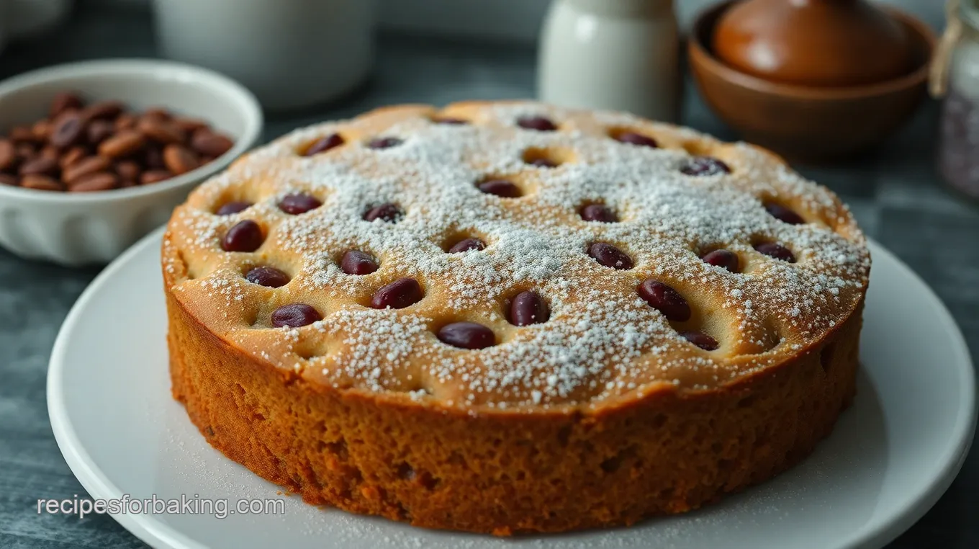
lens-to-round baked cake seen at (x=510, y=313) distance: 51.8cm
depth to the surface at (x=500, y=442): 48.7cm
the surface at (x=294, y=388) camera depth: 50.0cm
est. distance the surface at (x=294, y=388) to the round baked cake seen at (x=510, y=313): 7.4cm
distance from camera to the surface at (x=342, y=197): 57.8cm
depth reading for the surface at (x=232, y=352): 51.1cm
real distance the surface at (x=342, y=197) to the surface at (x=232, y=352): 9.0cm
